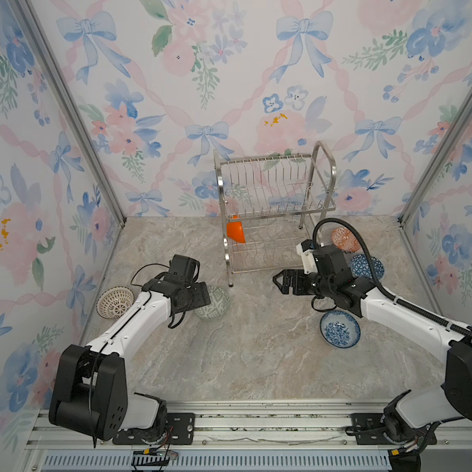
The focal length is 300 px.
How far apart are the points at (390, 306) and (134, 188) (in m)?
0.978
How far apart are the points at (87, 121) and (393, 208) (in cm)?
117.1
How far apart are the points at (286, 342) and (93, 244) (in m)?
0.755
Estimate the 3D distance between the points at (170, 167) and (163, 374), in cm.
69.0
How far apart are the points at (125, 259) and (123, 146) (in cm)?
39.9
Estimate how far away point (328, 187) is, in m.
0.838
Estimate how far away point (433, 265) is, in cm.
108.2
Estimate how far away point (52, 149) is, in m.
0.842
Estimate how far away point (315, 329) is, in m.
0.928
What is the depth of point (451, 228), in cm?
98.6
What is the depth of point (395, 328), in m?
0.554
